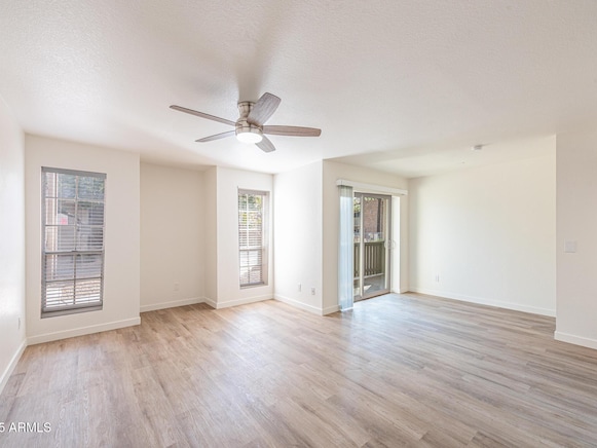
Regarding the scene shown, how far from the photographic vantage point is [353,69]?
6.46ft

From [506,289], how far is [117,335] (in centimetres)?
611

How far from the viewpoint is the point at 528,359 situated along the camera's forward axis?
9.72 feet

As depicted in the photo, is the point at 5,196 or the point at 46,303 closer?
the point at 5,196

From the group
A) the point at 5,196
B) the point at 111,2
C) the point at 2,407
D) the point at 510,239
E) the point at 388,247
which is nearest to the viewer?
the point at 111,2

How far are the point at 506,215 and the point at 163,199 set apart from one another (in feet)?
19.8

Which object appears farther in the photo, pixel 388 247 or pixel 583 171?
pixel 388 247

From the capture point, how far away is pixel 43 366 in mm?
2982

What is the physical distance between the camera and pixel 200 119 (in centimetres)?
287

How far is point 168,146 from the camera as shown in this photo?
3.85 metres

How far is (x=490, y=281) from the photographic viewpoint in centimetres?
502

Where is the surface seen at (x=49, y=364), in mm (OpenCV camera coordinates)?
(-2612, 1474, 3027)

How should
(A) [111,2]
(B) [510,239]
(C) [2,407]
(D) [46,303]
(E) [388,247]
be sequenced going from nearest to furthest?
(A) [111,2] → (C) [2,407] → (D) [46,303] → (B) [510,239] → (E) [388,247]

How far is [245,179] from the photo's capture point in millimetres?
5382

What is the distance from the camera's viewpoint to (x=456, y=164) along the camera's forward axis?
4957mm

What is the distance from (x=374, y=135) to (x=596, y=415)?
3.11 metres

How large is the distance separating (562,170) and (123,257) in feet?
19.2

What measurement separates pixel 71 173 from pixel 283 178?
321cm

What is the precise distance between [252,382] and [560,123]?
412 cm

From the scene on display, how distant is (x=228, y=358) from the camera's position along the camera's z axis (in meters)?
3.14

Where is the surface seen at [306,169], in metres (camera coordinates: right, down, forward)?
(0.15, -0.96, 4.92)

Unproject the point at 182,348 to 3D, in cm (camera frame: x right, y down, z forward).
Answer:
(-138, 149, 340)

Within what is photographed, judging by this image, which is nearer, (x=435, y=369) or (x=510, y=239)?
(x=435, y=369)
